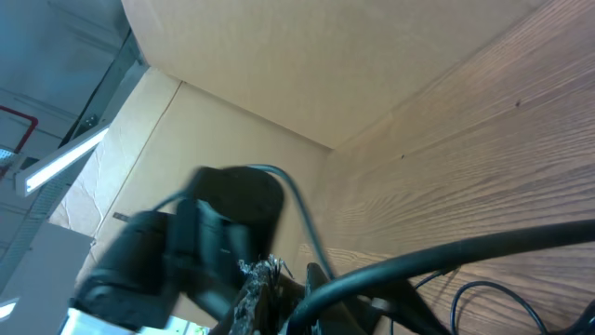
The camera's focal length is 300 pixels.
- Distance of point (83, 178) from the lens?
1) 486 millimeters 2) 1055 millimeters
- 2
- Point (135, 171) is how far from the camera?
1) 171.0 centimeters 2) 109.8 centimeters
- 2
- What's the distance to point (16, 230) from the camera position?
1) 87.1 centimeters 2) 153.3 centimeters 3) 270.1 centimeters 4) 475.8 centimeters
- 3
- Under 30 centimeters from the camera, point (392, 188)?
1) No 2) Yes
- 1
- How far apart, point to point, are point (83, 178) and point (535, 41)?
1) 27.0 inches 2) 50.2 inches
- 2
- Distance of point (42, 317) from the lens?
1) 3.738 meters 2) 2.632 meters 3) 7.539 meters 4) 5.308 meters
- 2
